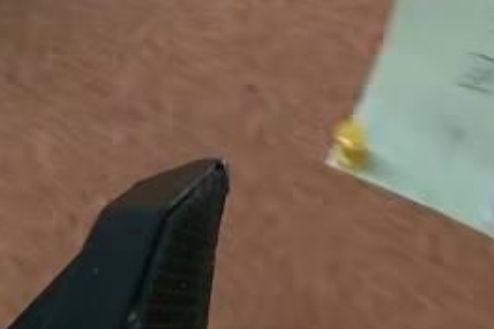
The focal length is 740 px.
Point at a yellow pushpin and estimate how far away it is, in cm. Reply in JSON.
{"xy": [350, 134], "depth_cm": 18.4}
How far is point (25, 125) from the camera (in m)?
0.191
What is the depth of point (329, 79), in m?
0.203
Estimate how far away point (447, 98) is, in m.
0.190
